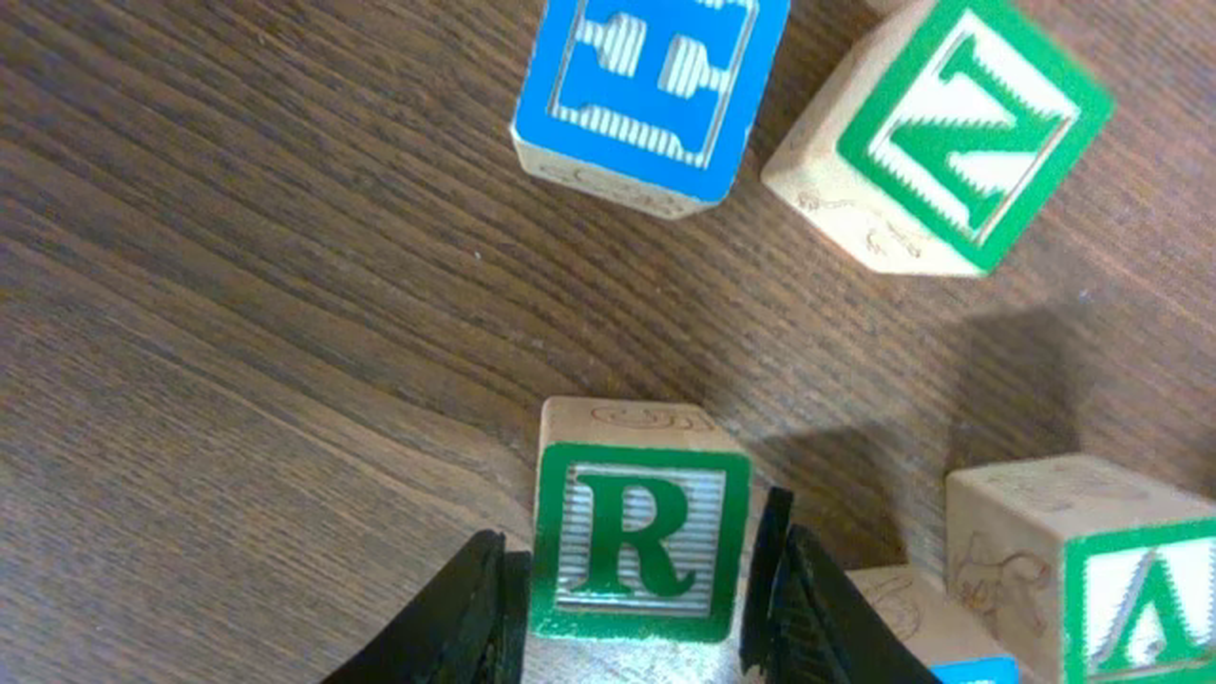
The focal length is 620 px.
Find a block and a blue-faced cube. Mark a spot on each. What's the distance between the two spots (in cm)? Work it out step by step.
Block: pixel (648, 73), depth ≈ 7.9 cm
Blue-faced cube: pixel (939, 629), depth ≈ 10.4 cm
Offset in the image plane ≈ 9.8 cm
Depth offset = 10.4 - 7.9 = 2.5 cm
Distance = √(offset in the image plane² + depth offset²) = √(9.8² + 2.5²) = 10.1 cm
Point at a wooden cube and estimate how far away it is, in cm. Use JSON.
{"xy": [1078, 540], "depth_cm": 9.5}
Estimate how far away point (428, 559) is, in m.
0.117
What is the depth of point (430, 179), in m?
0.109
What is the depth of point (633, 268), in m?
0.114
